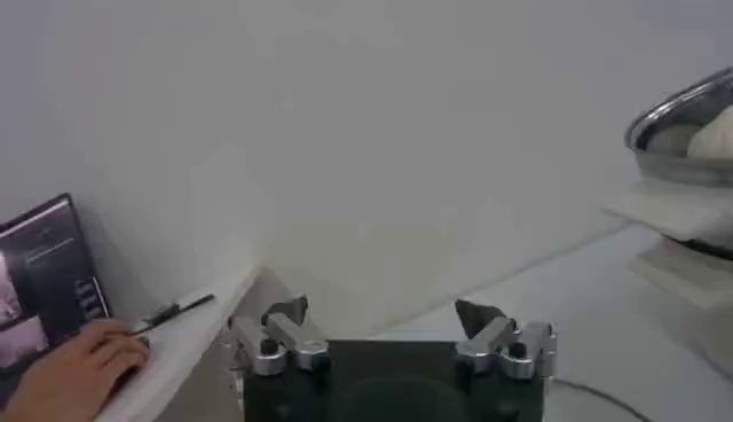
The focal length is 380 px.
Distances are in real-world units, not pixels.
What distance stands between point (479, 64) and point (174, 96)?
0.476 meters

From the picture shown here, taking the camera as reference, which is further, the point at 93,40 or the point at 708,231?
the point at 93,40

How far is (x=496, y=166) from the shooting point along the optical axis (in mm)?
599

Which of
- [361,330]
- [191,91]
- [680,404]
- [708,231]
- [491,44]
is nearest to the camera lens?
[708,231]

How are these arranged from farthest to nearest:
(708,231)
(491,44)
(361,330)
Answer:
(361,330) → (491,44) → (708,231)

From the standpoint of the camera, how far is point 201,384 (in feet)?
2.339

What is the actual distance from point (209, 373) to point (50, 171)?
455mm

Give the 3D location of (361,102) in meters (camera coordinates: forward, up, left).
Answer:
(0.584, 0.168, 0.004)

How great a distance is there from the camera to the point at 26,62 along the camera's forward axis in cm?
59.8

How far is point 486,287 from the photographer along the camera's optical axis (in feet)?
2.122

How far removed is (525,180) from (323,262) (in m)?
0.361

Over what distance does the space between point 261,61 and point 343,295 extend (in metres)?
0.411

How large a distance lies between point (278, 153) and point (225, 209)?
0.139m

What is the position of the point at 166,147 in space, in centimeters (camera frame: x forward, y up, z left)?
(62.3, 10.6, 32.7)

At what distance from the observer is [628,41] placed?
0.540m

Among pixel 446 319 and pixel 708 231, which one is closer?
pixel 708 231

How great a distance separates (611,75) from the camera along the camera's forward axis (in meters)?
0.553

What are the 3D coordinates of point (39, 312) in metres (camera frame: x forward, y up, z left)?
(0.647, -0.174, 0.559)

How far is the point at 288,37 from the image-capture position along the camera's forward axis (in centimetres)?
56.4

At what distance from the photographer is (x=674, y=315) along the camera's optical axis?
42.1 centimetres

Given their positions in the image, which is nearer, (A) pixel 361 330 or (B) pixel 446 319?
(B) pixel 446 319

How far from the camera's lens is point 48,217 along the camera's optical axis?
64.3 cm

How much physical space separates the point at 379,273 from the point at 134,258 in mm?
446
